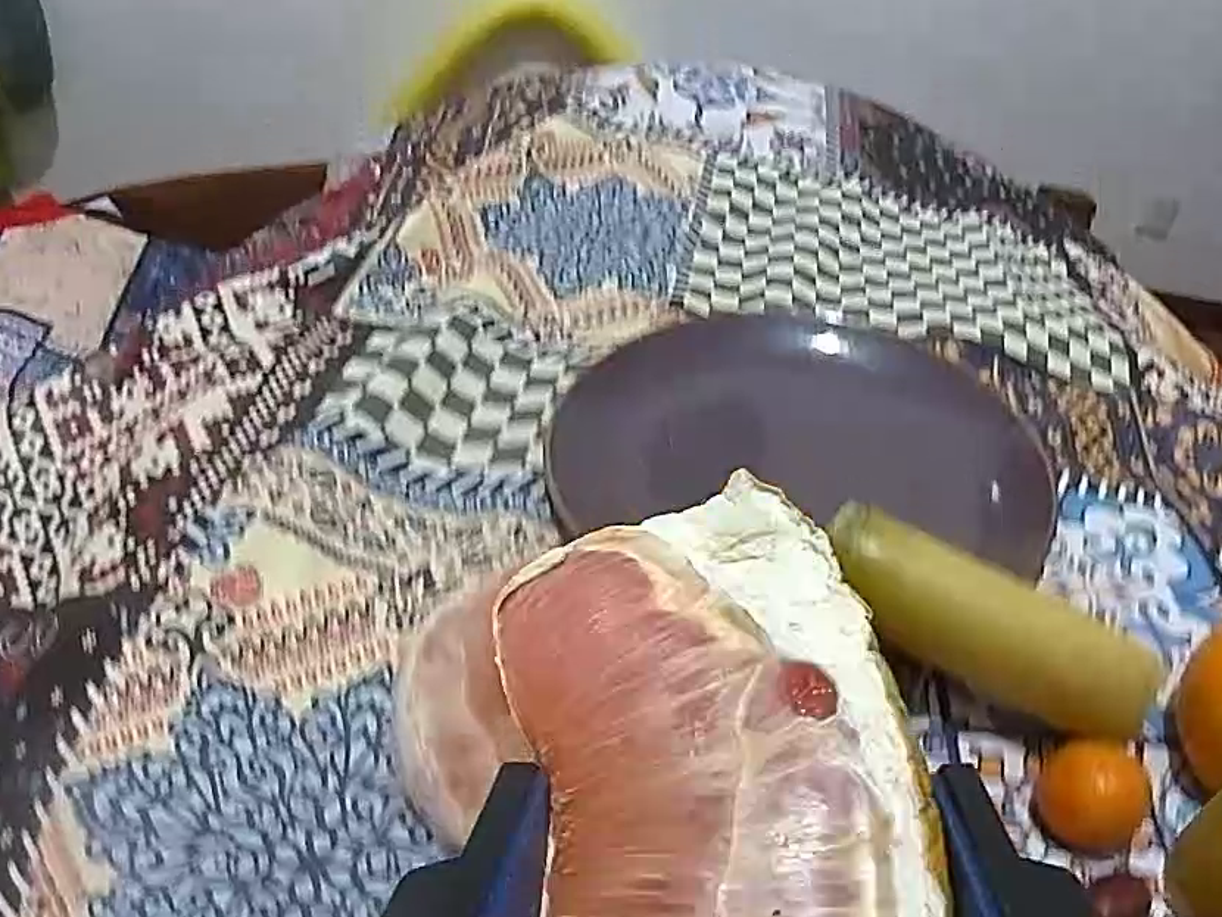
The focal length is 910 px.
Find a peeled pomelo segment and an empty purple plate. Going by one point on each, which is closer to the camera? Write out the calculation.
Peeled pomelo segment: pixel (729, 905), depth ≈ 9.6 cm
Empty purple plate: pixel (685, 449), depth ≈ 35.0 cm
Compare the depths: 9.6 < 35.0
Closer: peeled pomelo segment
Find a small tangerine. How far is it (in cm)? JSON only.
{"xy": [1097, 795], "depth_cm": 23.0}
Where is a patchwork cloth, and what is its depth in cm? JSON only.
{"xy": [228, 523], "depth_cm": 25.9}
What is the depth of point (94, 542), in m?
0.267
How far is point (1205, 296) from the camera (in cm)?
183.4
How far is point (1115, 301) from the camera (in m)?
0.600
